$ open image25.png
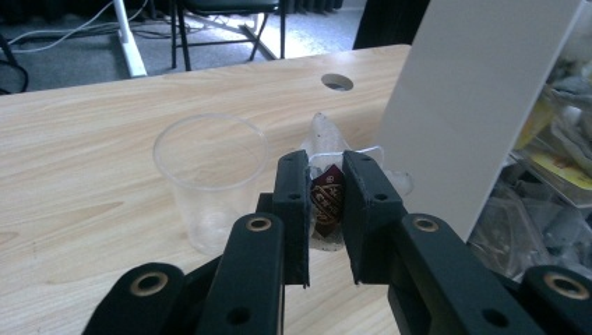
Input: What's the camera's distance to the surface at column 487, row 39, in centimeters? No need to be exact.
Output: Depth: 16 centimetres.
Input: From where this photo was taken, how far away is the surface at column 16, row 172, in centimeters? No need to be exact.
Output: 26 centimetres, roughly.
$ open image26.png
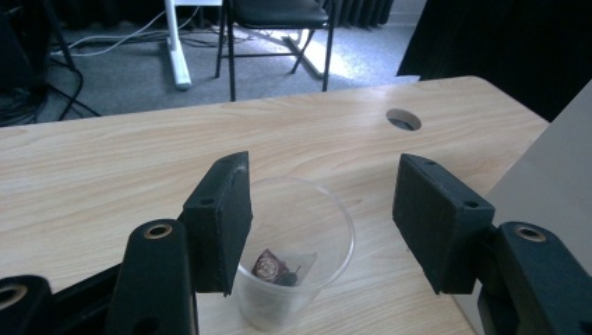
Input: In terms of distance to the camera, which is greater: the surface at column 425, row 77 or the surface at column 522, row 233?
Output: The surface at column 425, row 77, it's more distant.
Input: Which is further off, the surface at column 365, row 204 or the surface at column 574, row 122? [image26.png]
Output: The surface at column 365, row 204 is farther.
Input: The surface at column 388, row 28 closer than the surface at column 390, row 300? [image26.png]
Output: No
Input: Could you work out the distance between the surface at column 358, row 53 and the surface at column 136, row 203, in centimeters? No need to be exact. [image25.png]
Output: approx 44 centimetres
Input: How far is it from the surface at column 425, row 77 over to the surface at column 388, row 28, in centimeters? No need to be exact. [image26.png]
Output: Best guess: 123 centimetres.
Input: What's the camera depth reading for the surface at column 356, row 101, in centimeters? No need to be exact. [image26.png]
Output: Estimated at 43 centimetres.
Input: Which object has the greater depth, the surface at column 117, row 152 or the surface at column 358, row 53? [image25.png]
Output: The surface at column 358, row 53, it's more distant.
